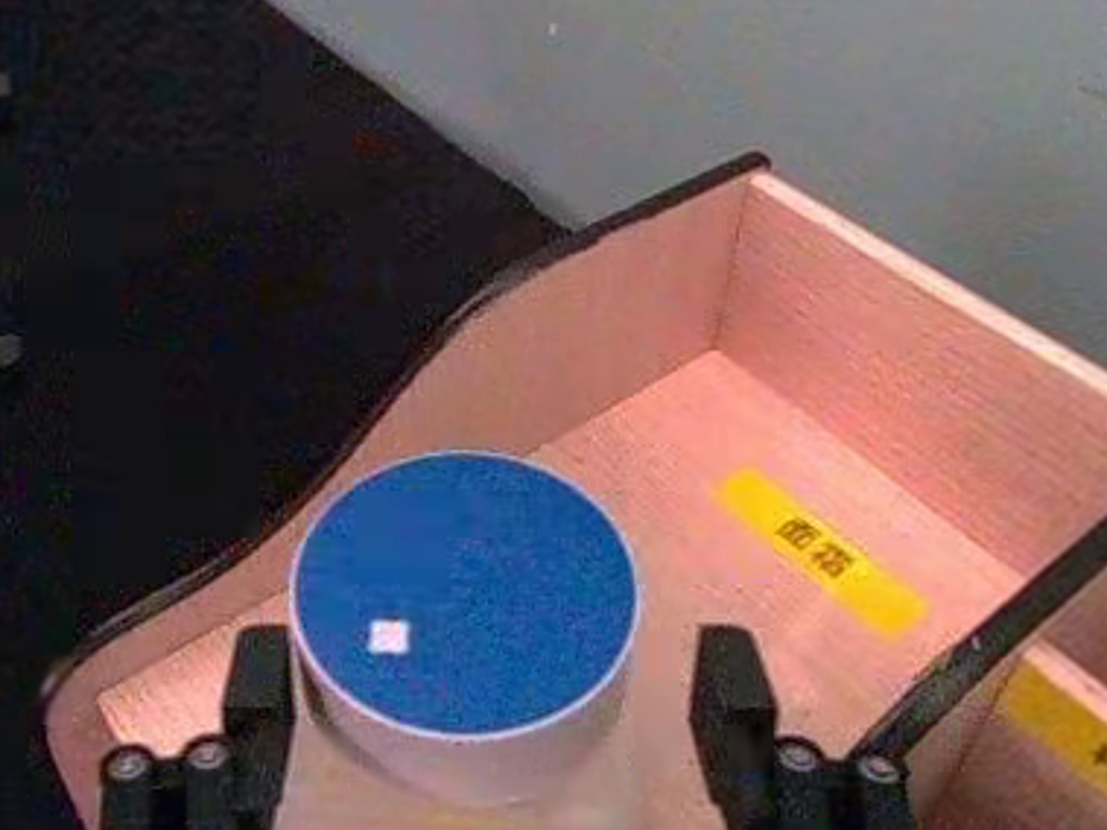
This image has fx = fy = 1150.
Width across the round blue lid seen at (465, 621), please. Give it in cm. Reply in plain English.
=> For the round blue lid seen at (465, 621), the width is 4.6 centimeters.
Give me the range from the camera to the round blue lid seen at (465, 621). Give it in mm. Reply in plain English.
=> The depth of the round blue lid seen at (465, 621) is 150 millimeters.
